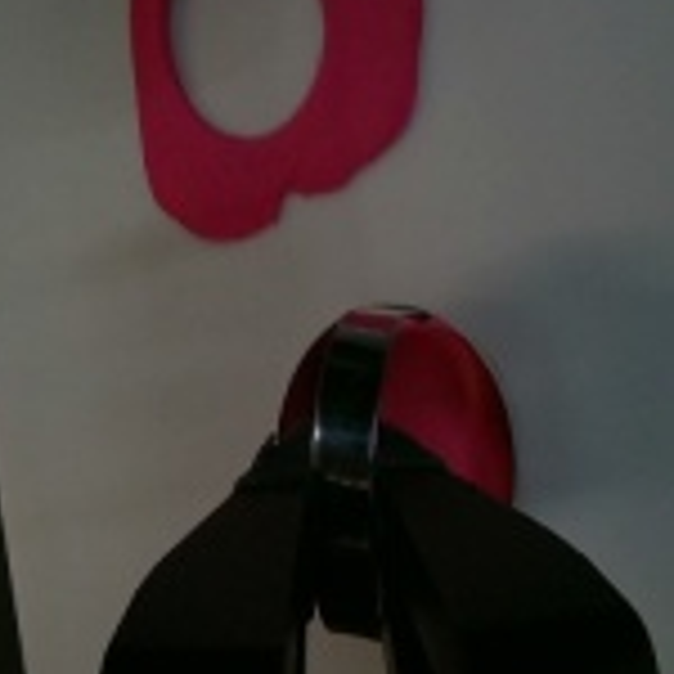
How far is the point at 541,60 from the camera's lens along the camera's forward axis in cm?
21.2

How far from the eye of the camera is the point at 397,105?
8.66 inches

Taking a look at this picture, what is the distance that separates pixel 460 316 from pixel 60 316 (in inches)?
5.52

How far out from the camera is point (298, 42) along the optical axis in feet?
0.748

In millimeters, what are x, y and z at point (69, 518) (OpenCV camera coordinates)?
(-97, 49, 246)

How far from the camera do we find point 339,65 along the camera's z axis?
22.4 cm

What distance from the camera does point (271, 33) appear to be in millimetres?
230

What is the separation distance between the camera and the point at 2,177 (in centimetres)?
25.3

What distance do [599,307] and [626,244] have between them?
0.015m

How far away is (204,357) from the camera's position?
235 millimetres

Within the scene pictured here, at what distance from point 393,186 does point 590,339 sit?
0.068 m

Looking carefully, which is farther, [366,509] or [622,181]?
[622,181]

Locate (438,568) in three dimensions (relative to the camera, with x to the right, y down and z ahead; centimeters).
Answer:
(1.2, 2.1, 8.7)

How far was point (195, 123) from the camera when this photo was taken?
0.235 meters

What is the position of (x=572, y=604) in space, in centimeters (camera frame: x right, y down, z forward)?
(2.6, 2.2, 7.8)

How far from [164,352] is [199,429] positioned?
23 mm

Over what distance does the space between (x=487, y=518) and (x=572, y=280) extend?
12.5 cm

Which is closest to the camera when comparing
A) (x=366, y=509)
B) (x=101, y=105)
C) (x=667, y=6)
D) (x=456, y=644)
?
(x=456, y=644)

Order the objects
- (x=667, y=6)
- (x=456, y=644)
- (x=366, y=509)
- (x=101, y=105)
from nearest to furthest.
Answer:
(x=456, y=644) → (x=366, y=509) → (x=667, y=6) → (x=101, y=105)

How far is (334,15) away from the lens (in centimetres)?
22.5

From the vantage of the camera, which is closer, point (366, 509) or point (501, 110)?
point (366, 509)

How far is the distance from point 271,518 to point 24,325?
7.28 inches

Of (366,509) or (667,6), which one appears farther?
(667,6)
